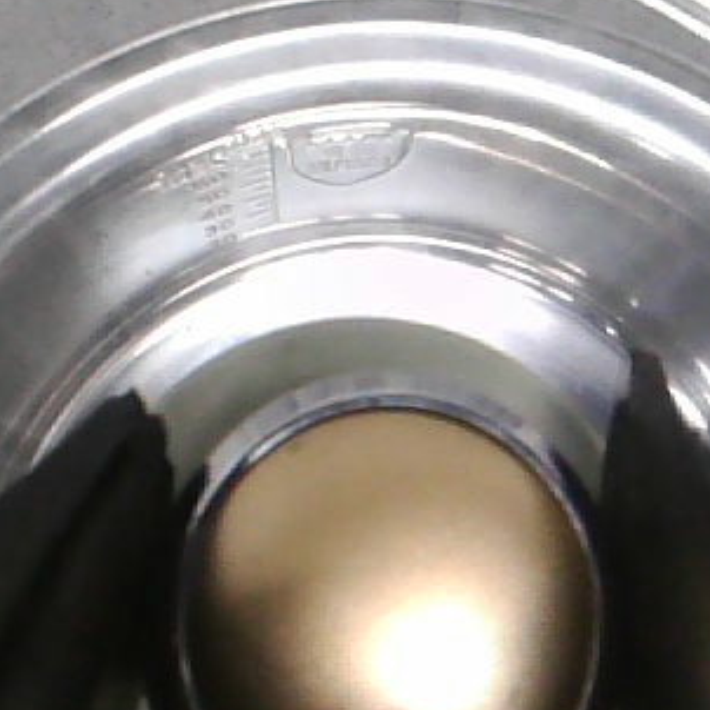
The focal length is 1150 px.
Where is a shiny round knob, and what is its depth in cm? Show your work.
Pixel: (391, 624)
Opposite edges: (183, 652), (599, 588)
Apparent span = √((599 - 183)² + (652 - 588)²) = 421 px
True span ≈ 3.7 cm
Depth = focal length × true span / apparent span = 1150 × 3.7 / 421 = 10.1 cm
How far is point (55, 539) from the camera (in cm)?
8.8
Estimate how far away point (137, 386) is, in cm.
16.8
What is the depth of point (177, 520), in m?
0.111
